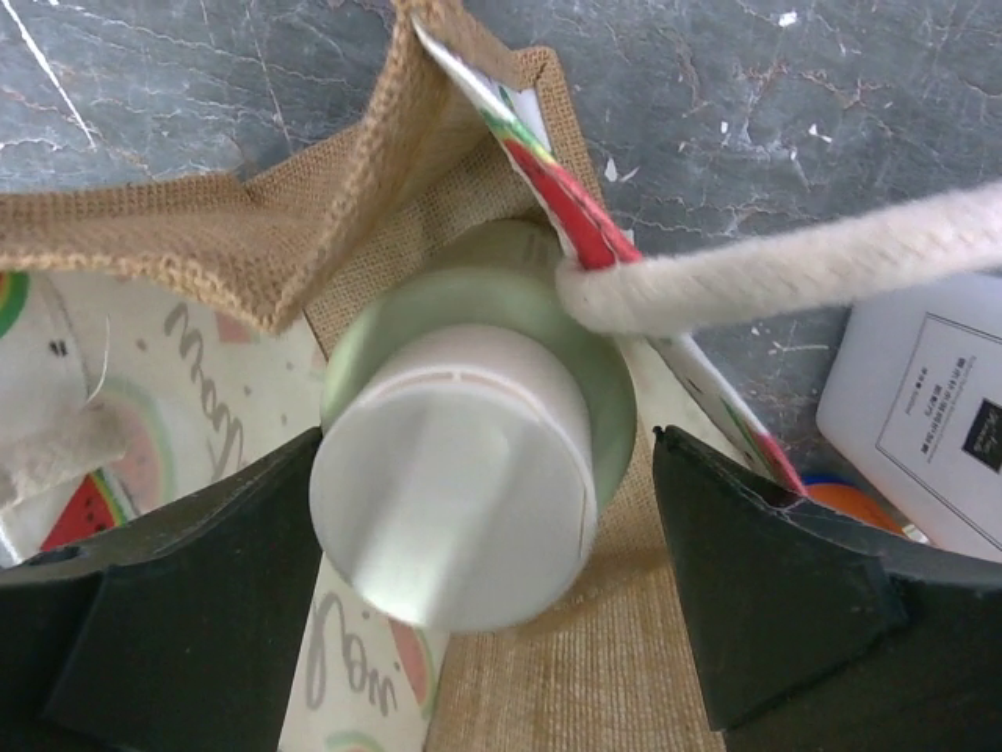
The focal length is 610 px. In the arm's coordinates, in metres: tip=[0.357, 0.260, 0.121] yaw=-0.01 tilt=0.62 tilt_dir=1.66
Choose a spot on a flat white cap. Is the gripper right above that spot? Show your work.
Flat white cap: at (454, 486)
Going straight down, the gripper lands at: (493, 447)
Offset right in the picture ≈ -0.002 m
Offset up in the picture ≈ 0.015 m, after correcting for the viewing angle (in raw pixels, the point is below the landing spot)
Picture right, in the arm's axes = (cos(yaw), sin(yaw)) = (cos(-0.01), sin(-0.01)) = (1.000, -0.010)
Picture up, in the arm's axes = (-sin(yaw), cos(yaw)) = (0.010, 1.000)
Move = offset right × picture right + offset up × picture up = -0.002 × (1.000, -0.010) + 0.015 × (0.010, 1.000) = (-0.002, 0.015) m
New position = tip + move = (0.357, 0.260) + (-0.002, 0.015) = (0.355, 0.275) m
Length of the move = √((-0.002)² + 0.015²) = 0.015 m
Lined up (within 0.02 m)? 0.015 < 0.02, so yes
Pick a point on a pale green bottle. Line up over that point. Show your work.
Pale green bottle: at (603, 392)
Going straight down, the gripper lands at: (493, 447)
Offset right in the picture ≈ 0.024 m
Offset up in the picture ≈ 0.020 m
Picture right, in the arm's axes = (cos(yaw), sin(yaw)) = (cos(-0.01), sin(-0.01)) = (1.000, -0.010)
Picture up, in the arm's axes = (-sin(yaw), cos(yaw)) = (0.010, 1.000)
Move = offset right × picture right + offset up × picture up = 0.024 × (1.000, -0.010) + 0.020 × (0.010, 1.000) = (0.024, 0.020) m
New position = tip + move = (0.357, 0.260) + (0.024, 0.020) = (0.381, 0.280) m
Length of the move = √(0.024² + 0.020²) = 0.031 m
Lined up before moving (within 0.02 m)? 0.031 ≥ 0.02, so no
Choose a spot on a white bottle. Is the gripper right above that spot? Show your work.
White bottle: at (924, 423)
Going straight down, the gripper lands at: (493, 447)
Offset right in the picture ≈ 0.124 m
Offset up in the picture ≈ -0.004 m
Picture right, in the arm's axes = (cos(yaw), sin(yaw)) = (cos(-0.01), sin(-0.01)) = (1.000, -0.010)
Picture up, in the arm's axes = (-sin(yaw), cos(yaw)) = (0.010, 1.000)
Move = offset right × picture right + offset up × picture up = 0.124 × (1.000, -0.010) + (-0.004) × (0.010, 1.000) = (0.124, -0.005) m
New position = tip + move = (0.357, 0.260) + (0.124, -0.005) = (0.481, 0.255) m
Length of the move = √(0.124² + (-0.005)²) = 0.124 m
Lined up (within 0.02 m)? 0.124 ≥ 0.02, so no
